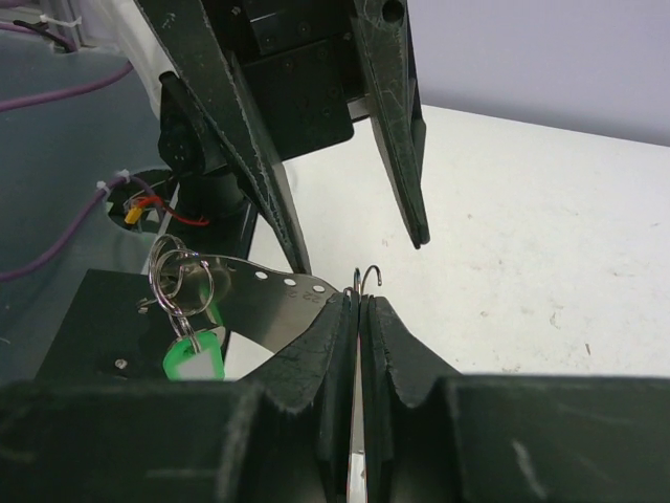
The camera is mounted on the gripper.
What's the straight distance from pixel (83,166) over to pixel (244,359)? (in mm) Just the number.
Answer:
289
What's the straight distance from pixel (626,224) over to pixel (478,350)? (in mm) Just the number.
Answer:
314
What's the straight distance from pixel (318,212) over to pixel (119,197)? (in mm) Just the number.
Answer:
204
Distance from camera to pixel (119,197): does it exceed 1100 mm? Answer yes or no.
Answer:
no
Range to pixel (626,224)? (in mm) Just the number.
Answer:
567
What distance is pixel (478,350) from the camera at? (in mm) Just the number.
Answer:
421
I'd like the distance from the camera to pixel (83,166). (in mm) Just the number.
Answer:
503
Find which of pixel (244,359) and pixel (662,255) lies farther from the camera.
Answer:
pixel (662,255)
